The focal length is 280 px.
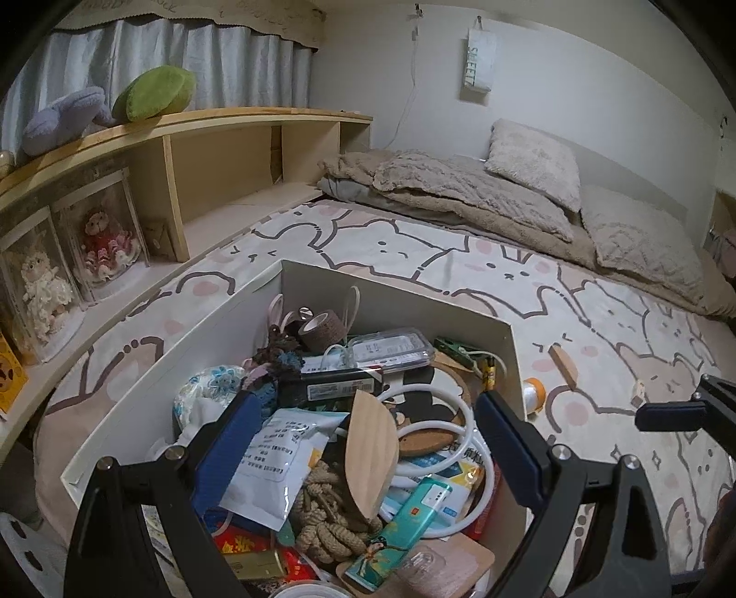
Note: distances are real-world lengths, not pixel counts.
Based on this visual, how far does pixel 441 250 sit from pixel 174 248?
586 millimetres

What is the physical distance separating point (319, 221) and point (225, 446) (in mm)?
699

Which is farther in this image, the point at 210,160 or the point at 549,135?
the point at 549,135

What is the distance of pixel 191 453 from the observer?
0.207 feet

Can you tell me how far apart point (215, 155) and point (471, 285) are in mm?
802

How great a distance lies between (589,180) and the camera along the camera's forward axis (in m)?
0.849

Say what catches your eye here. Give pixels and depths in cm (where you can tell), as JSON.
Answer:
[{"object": "small wooden block", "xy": [563, 365], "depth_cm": 35.3}, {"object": "tiny cube", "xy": [638, 390]}, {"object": "white container", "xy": [395, 303], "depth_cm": 28.8}, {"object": "wooden shelf", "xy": [193, 152], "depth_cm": 58.6}]

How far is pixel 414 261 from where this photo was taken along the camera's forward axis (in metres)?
0.601

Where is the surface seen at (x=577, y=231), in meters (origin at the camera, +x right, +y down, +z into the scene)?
(0.738, -0.294, 0.746)

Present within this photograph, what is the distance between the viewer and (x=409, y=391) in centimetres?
21.7

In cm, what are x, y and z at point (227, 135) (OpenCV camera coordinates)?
(-43.1, -56.4, 67.9)

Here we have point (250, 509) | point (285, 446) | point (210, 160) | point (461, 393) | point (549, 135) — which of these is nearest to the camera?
point (250, 509)

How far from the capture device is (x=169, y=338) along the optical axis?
0.312m

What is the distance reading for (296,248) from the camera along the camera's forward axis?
0.585 metres

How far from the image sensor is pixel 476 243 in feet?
2.287

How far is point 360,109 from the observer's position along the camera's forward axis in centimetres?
105.3

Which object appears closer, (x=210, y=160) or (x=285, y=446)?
(x=285, y=446)

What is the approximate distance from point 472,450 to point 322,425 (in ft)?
0.340
